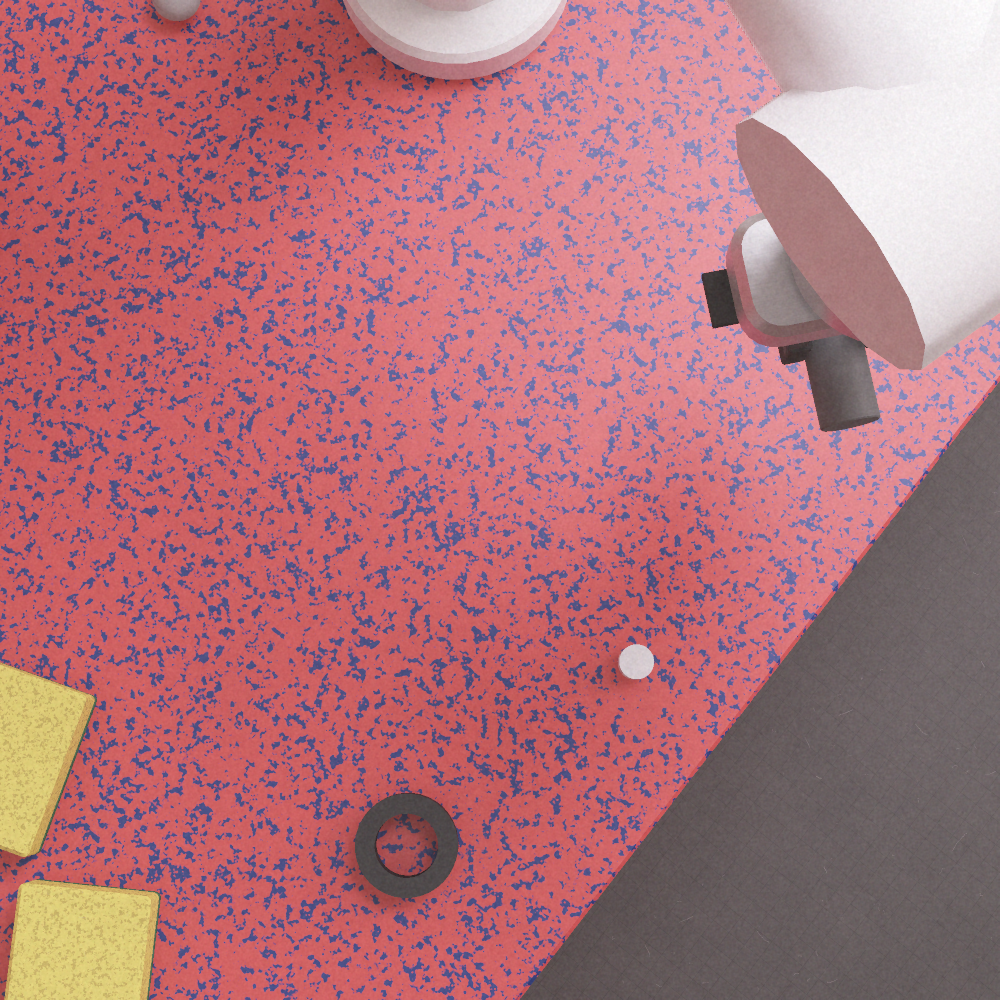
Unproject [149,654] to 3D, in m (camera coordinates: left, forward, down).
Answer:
(0.181, 1.108, 0.080)

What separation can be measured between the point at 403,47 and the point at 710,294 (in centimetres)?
34.9

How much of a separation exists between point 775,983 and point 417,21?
3.170ft

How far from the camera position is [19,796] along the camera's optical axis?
1.068m

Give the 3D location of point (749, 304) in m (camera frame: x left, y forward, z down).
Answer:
(-0.093, 0.799, -0.073)

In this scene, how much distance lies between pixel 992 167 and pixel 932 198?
20 mm

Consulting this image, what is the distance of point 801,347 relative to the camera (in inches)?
35.86

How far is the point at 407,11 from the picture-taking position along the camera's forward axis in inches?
43.68

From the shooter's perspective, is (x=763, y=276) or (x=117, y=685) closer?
(x=763, y=276)

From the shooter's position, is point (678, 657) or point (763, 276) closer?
point (763, 276)

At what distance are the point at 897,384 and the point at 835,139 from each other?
510mm

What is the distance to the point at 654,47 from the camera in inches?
45.05

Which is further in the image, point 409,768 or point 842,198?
point 409,768

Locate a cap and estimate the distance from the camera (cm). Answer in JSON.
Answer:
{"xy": [635, 662], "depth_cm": 109.5}

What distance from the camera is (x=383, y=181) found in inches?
44.71

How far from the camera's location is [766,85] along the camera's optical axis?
1.142 m

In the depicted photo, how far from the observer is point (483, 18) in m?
1.109

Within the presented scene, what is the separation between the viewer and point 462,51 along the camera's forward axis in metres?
1.107
